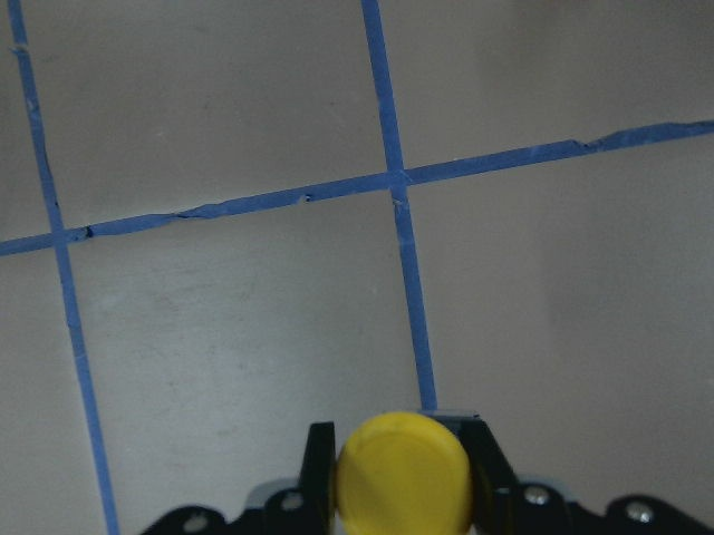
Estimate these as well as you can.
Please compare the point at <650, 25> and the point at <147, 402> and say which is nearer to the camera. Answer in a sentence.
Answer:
Looking at the point at <650, 25> and the point at <147, 402>, the camera sits closer to the point at <650, 25>.
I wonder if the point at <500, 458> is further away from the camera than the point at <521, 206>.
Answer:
no
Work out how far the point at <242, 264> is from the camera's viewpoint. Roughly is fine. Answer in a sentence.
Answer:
The distance from the camera to the point at <242, 264> is 34 centimeters.
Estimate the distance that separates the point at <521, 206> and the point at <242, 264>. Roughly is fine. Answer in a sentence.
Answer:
The Euclidean distance from the point at <521, 206> to the point at <242, 264> measures 18 centimeters.
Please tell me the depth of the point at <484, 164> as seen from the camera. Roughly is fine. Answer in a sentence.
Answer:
From where the picture was taken, the point at <484, 164> is about 31 centimeters away.
